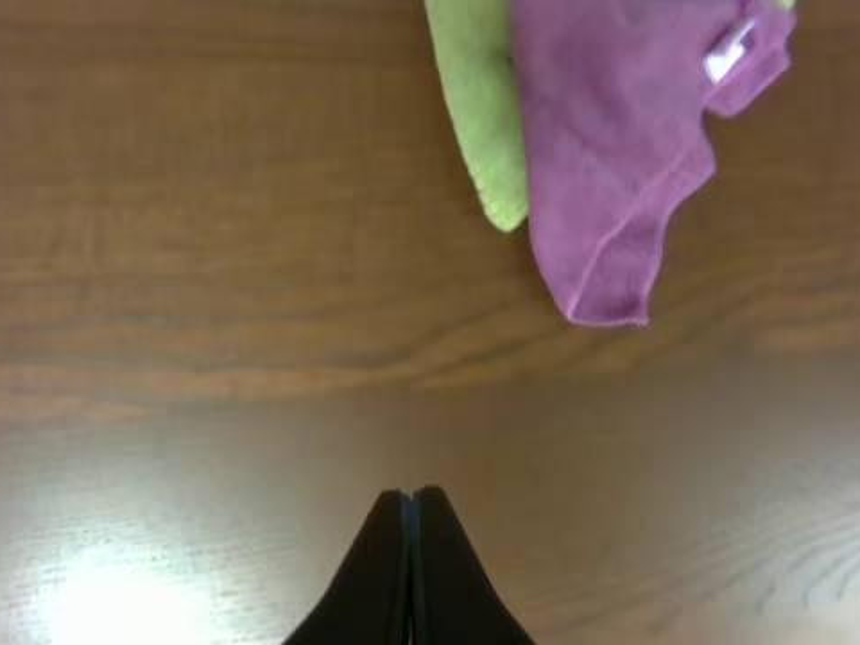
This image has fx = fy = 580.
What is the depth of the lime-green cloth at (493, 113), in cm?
30.7
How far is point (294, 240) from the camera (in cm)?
33.5
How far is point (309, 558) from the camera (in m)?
0.342
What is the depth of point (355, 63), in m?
0.337
